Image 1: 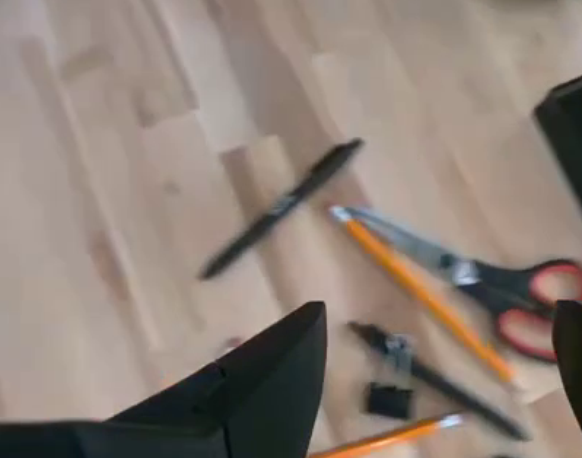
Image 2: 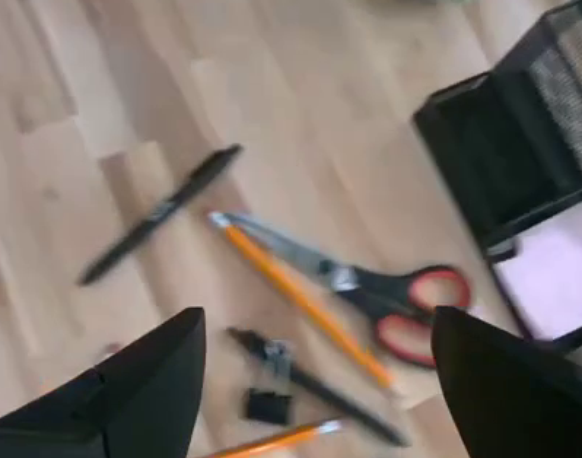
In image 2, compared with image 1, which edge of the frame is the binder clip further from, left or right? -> right
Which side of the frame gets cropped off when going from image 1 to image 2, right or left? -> left
